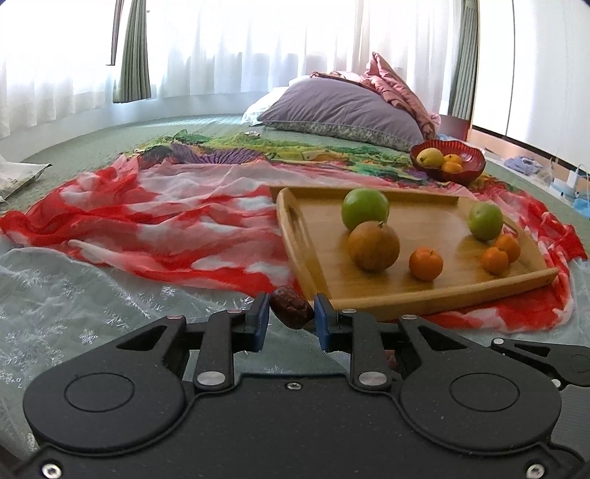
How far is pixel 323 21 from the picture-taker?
1.30 metres

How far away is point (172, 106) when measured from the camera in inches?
59.80

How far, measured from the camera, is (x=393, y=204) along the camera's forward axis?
41.3cm

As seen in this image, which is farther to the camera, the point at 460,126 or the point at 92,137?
the point at 460,126

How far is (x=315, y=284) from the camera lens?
21.1 cm

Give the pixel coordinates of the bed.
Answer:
(92, 136)

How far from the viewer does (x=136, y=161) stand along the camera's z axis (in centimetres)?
49.7

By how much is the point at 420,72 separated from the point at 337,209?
1685mm

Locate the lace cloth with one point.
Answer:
(73, 295)

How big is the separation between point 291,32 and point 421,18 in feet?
2.91

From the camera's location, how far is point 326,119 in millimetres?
980

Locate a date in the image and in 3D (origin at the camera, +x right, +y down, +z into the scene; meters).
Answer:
[291,308], at (-0.001, 0.039, 0.136)

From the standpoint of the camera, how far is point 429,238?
32.8cm

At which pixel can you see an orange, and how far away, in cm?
(426, 264), 24.1 cm

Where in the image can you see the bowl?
(468, 166)

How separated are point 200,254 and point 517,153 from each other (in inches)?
63.85

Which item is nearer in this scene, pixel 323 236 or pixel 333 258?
pixel 333 258

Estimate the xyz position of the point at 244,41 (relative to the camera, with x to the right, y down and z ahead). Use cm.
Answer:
(-29.6, -114.1, 134.7)

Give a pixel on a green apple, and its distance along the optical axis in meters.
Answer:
(365,208), 0.292 meters

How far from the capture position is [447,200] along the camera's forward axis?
444 millimetres

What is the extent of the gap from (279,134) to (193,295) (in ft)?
2.81

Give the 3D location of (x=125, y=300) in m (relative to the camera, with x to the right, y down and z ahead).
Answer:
(-0.142, 0.058, 0.195)

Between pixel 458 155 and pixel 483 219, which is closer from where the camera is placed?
pixel 483 219
